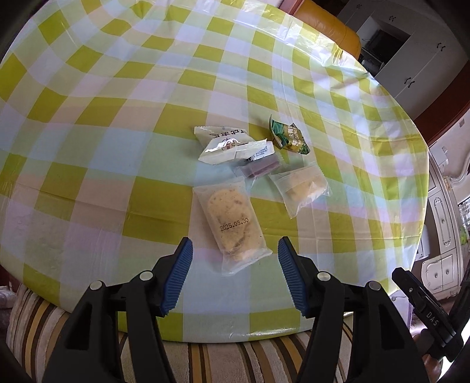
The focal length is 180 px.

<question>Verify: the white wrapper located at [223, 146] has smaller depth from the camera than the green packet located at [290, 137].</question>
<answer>yes</answer>
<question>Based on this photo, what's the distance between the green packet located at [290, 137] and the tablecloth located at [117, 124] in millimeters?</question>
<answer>216 mm</answer>
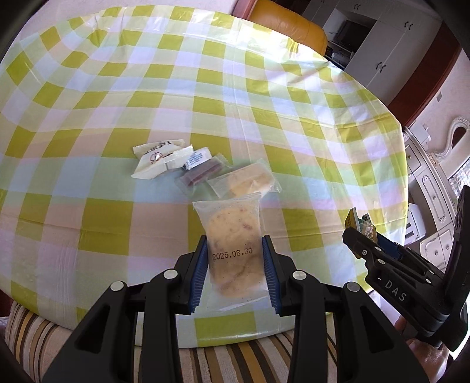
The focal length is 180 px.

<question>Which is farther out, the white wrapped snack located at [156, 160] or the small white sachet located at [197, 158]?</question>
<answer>the small white sachet</answer>
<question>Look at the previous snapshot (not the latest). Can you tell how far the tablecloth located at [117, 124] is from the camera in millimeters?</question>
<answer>165 mm</answer>
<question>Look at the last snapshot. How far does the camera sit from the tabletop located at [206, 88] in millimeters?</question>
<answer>316 mm</answer>
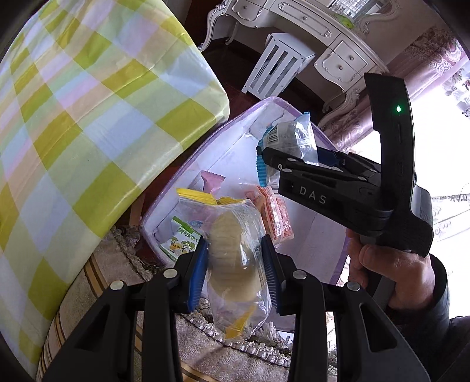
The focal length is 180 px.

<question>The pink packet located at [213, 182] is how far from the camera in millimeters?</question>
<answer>275 mm</answer>
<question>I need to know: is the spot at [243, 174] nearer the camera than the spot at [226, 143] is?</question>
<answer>no</answer>
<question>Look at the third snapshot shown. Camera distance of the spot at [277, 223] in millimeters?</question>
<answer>276 mm</answer>
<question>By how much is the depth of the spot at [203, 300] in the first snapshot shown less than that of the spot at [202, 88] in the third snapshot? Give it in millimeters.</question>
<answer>65 mm</answer>
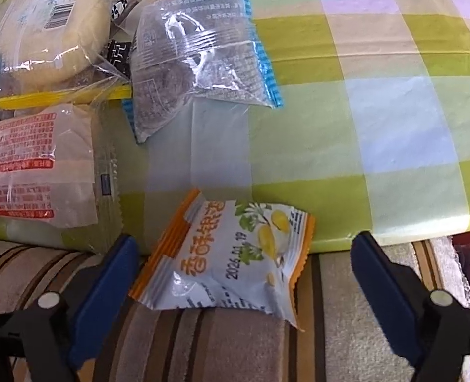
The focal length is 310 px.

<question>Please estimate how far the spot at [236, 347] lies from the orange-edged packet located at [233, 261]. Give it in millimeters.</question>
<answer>34 mm</answer>
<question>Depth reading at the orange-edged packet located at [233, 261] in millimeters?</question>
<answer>104 mm</answer>
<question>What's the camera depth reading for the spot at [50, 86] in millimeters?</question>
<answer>130 mm</answer>
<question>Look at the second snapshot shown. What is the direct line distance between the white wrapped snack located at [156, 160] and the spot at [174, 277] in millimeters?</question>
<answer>118 mm</answer>
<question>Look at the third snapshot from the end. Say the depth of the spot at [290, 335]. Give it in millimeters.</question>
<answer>142 mm</answer>
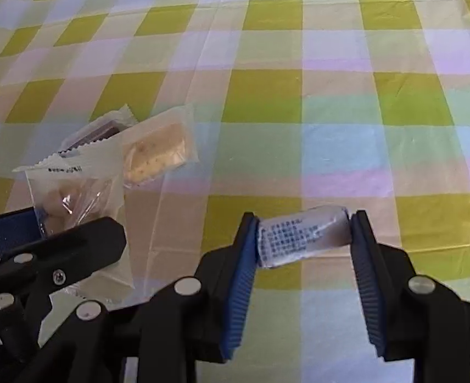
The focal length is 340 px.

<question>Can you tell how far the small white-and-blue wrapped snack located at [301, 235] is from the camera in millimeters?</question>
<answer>115 mm</answer>
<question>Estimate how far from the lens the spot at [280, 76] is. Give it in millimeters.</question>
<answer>252 mm</answer>
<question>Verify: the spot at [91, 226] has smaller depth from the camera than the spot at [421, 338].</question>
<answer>no</answer>
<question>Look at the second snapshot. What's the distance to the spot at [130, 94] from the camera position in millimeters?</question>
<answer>245 mm</answer>
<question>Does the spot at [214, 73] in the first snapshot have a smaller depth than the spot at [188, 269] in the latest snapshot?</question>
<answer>no</answer>
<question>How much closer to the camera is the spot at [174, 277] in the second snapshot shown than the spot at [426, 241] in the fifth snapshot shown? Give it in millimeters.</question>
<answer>98 mm</answer>
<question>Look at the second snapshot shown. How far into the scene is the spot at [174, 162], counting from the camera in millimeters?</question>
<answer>171 mm</answer>
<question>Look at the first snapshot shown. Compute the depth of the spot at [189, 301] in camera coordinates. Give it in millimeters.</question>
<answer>124 mm</answer>
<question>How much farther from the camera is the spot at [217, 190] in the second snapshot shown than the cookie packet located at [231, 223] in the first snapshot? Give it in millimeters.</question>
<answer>43 mm</answer>
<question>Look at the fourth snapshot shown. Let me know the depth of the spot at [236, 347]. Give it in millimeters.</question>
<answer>104 mm</answer>
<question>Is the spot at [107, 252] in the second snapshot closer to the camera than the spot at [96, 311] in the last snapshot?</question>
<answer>no</answer>
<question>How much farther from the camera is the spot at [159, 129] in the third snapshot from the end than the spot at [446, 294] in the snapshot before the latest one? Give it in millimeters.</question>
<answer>92 mm</answer>
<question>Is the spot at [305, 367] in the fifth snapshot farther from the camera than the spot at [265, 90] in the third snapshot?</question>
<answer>no</answer>
